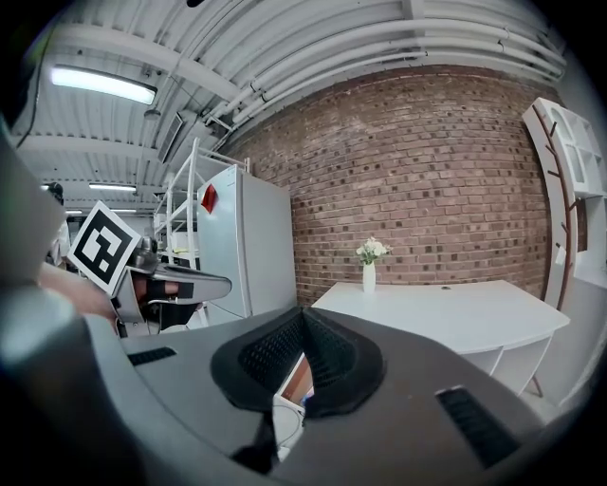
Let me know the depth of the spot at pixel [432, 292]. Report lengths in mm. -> 629 mm
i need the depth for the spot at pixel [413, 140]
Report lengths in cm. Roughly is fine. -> 72 cm
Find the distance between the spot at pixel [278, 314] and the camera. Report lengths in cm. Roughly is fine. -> 9 cm
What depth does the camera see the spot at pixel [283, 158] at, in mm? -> 1249 mm
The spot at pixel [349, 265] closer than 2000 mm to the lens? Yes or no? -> Yes
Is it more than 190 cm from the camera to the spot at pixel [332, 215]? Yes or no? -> No
